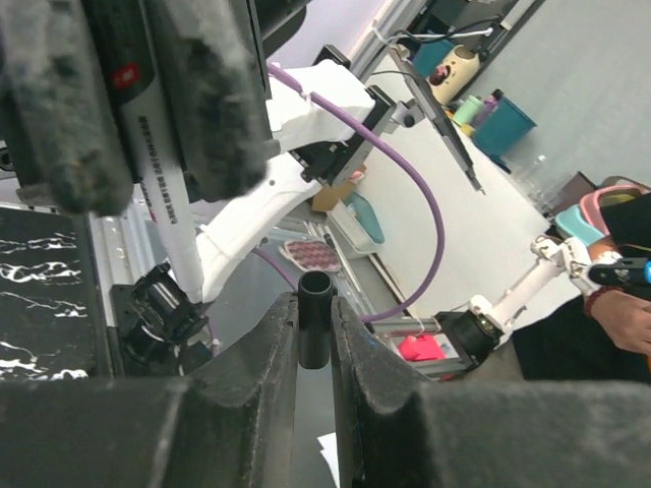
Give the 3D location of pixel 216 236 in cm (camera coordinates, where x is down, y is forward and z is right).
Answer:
(-0.9, 49.2, -12.3)

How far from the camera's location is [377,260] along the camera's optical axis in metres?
2.774

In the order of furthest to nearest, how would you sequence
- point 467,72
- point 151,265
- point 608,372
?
point 467,72 > point 608,372 > point 151,265

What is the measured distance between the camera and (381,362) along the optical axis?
0.086 meters

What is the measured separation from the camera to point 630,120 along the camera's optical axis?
2.144 metres

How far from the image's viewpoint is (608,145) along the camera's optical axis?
7.221 feet

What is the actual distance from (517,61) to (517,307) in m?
2.052

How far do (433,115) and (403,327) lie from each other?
1.558 ft

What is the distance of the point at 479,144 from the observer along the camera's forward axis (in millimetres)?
2489

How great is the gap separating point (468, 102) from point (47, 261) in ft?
8.085

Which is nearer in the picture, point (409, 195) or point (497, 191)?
point (497, 191)

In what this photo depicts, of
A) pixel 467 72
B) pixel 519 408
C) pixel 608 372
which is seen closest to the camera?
pixel 519 408

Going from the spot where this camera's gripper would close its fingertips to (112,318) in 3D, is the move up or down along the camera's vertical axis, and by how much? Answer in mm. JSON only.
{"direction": "down", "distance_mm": 82}

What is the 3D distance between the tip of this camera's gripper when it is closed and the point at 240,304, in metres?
0.628

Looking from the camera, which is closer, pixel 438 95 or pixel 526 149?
pixel 526 149

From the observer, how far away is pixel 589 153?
2.261 meters

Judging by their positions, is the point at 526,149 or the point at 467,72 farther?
the point at 467,72

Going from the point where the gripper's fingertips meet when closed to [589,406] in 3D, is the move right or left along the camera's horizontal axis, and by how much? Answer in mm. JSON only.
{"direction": "right", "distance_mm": 24}

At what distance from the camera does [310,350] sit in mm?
136

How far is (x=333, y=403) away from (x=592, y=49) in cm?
242.9

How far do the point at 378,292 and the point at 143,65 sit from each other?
8.165 ft

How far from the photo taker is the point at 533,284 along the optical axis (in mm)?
1005

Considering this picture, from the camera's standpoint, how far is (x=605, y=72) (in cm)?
223.1

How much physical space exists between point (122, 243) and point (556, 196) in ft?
7.207

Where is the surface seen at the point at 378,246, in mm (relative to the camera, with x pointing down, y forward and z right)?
(16, 2761, 333)

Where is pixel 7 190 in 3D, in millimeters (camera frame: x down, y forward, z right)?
(-78, 629, -464)

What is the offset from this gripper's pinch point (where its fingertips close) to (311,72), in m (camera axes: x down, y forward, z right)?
(-0.166, 0.228, -0.007)
